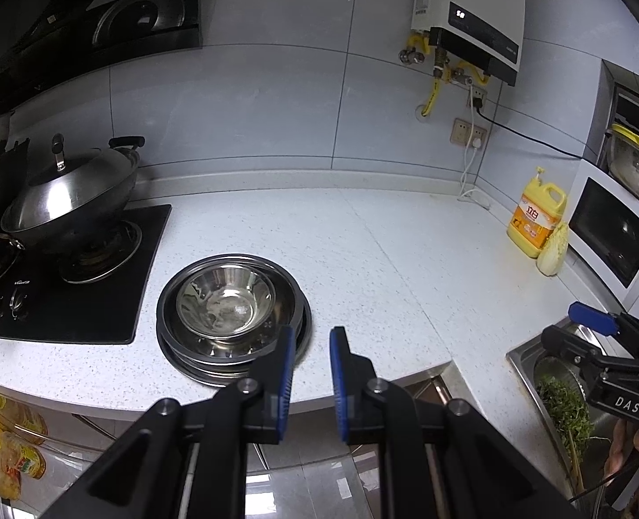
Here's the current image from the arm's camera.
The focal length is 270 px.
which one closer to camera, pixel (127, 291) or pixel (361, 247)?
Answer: pixel (127, 291)
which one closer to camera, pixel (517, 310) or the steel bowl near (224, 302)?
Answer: the steel bowl near (224, 302)
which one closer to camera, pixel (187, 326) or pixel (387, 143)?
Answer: pixel (187, 326)
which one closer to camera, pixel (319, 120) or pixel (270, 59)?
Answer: pixel (270, 59)
